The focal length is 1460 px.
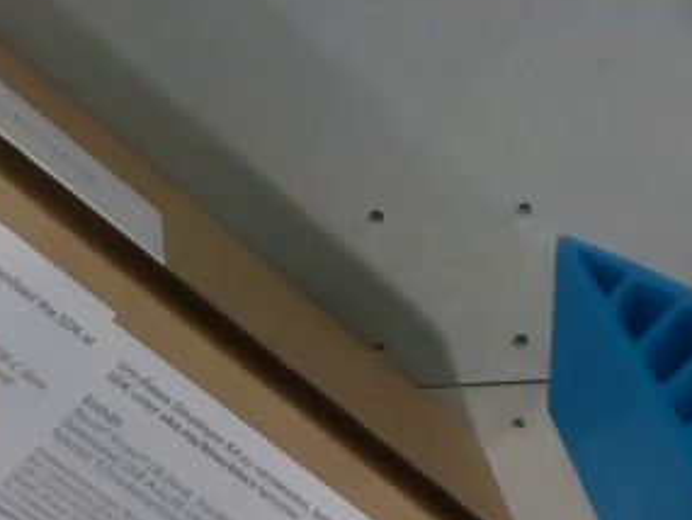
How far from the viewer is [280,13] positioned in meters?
0.34

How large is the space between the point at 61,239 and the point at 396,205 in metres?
0.10

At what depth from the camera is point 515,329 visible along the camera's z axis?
376mm

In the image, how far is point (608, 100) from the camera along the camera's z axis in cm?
35.2

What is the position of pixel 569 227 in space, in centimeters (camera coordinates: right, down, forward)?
(5.5, -0.8, 36.5)

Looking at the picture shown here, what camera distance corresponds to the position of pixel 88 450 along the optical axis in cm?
31.4

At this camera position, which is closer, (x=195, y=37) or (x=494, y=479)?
(x=195, y=37)

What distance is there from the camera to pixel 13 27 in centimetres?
33.4

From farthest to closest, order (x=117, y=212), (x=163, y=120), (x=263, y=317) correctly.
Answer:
(x=163, y=120) → (x=263, y=317) → (x=117, y=212)

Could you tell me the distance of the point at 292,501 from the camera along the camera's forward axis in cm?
32.2

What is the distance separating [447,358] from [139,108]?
0.10 meters

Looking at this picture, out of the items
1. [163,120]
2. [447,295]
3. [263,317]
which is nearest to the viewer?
[263,317]

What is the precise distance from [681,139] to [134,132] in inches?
5.13

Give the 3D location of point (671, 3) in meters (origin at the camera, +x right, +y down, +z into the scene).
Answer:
(0.074, -0.059, 0.343)

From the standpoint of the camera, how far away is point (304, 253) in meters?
0.36

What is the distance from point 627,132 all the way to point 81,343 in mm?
141

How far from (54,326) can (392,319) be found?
10.2cm

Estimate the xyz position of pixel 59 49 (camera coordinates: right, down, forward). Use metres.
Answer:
(-0.066, -0.049, 0.337)

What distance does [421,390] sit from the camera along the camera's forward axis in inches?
15.02

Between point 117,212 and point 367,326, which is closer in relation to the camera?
point 117,212

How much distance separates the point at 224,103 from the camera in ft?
1.13

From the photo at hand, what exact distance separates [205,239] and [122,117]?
3.7 centimetres
